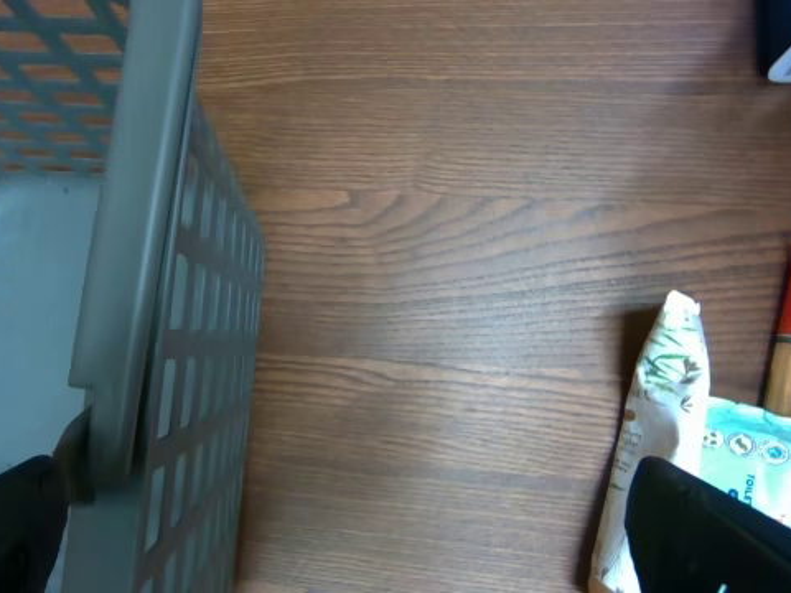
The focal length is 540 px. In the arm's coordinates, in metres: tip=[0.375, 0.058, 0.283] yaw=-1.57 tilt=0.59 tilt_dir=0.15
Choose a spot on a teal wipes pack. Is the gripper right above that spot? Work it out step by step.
Teal wipes pack: pixel (768, 453)
Going straight down, the gripper lands at: (372, 395)
Offset right in the image ≈ 0.235 m
Offset up in the image ≈ -0.027 m
Image right, in the arm's axes = (cos(yaw), sin(yaw)) = (cos(-1.57), sin(-1.57)) = (0.001, -1.000)
Image up, in the arm's axes = (-sin(yaw), cos(yaw)) = (1.000, 0.001)
Move = offset right · image right + offset up · image up = 0.235 · (0.001, -1.000) + (-0.027) · (1.000, 0.001) = (-0.027, -0.235) m
Target = tip + move = (0.375, 0.058) + (-0.027, -0.235) = (0.348, -0.177) m
Distance to move = √((-0.027)² + (-0.235)²) = 0.237 m
Lined up (within 0.02 m)? 0.237 ≥ 0.02, so no
